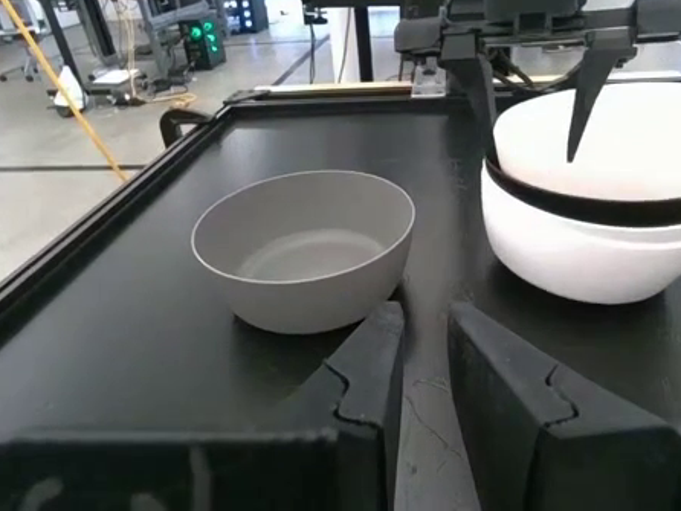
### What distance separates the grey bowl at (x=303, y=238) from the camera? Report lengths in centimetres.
44.0

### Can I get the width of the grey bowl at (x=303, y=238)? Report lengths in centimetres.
15.4

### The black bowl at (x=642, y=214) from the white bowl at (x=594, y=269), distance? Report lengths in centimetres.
4.6

